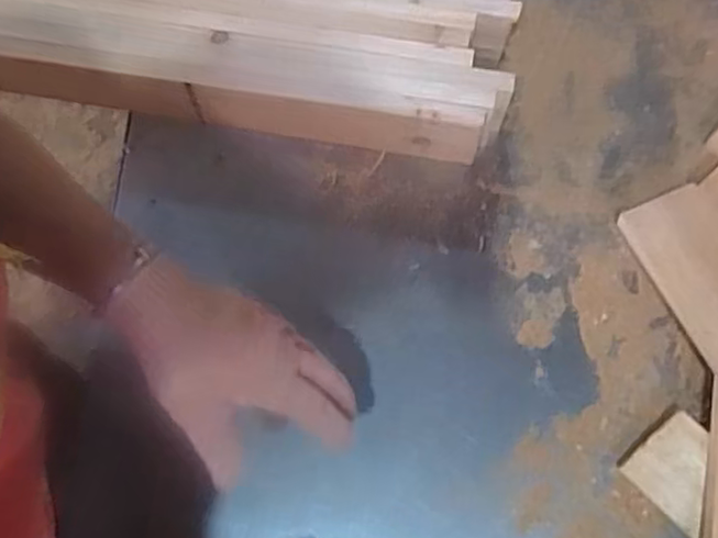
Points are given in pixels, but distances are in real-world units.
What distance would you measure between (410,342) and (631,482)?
0.696ft

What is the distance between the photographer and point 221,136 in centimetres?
69.3

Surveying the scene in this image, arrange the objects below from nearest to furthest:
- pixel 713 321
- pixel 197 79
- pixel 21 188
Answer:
pixel 21 188
pixel 713 321
pixel 197 79

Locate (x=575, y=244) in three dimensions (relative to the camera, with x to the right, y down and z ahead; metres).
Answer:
(0.196, -0.022, 0.644)

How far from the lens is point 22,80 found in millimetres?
672

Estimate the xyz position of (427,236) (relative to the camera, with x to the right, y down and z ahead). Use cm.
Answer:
(6.2, -2.9, 64.5)

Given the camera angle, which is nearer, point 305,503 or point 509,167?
point 305,503

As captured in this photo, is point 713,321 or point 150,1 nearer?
point 713,321

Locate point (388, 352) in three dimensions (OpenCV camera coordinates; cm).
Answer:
(2.6, 7.3, 61.3)

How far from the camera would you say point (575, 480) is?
58.5 centimetres

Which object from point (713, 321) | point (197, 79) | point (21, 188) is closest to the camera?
point (21, 188)

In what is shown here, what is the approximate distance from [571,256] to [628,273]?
5.2 cm

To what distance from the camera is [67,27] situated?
65.1 cm

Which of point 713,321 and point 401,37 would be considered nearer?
point 713,321

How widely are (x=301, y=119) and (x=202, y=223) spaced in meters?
0.132

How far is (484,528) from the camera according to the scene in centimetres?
58.2

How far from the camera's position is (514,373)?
0.609 meters

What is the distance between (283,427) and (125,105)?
0.345 meters

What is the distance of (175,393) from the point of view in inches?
17.18

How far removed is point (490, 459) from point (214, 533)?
235 millimetres

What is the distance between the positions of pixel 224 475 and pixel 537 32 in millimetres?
527

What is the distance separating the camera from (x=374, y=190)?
2.168 feet

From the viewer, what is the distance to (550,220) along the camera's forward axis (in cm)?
65.1
